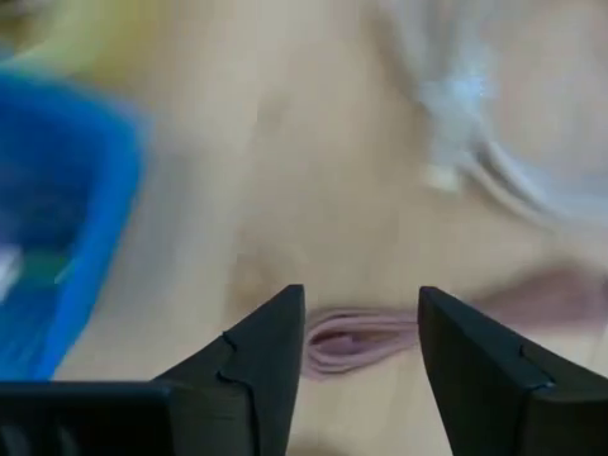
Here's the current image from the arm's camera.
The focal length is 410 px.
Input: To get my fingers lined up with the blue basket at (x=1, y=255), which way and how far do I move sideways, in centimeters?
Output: left by 15.1 centimeters
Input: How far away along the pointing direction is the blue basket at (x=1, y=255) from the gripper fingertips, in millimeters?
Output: around 67 millimeters
